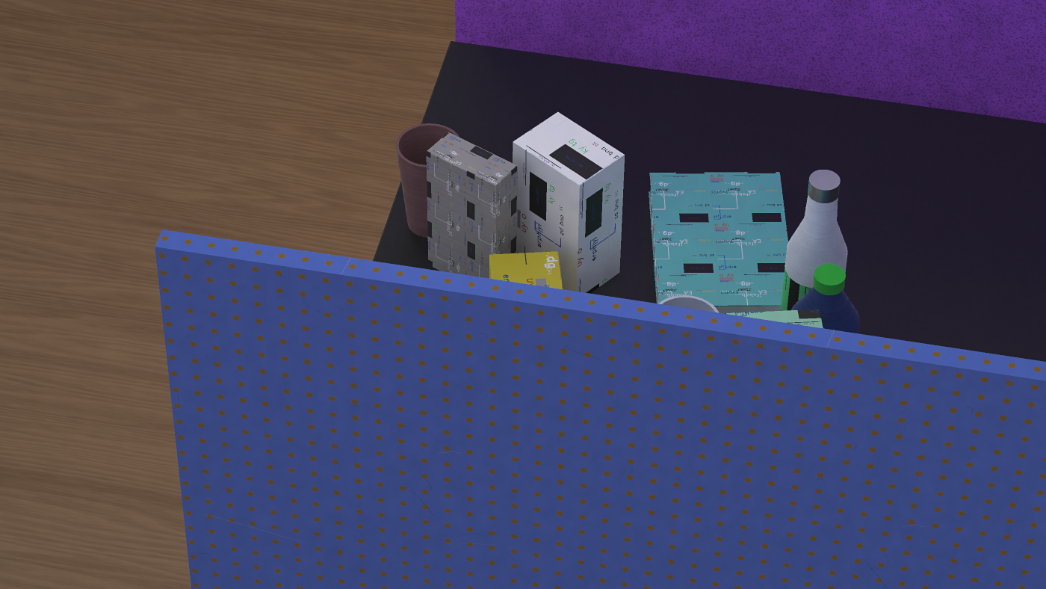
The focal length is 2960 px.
**Distance of the book at pixel <719, 238> from camera < 6 m?**
yes

**Depth estimate for the box at pixel <570, 200>, please. Use meters.**
Looks like 2.96 m.

**Check which of the surface at <707, 190> and the surface at <125, 297> is farther from the camera.**
It would be the surface at <125, 297>.

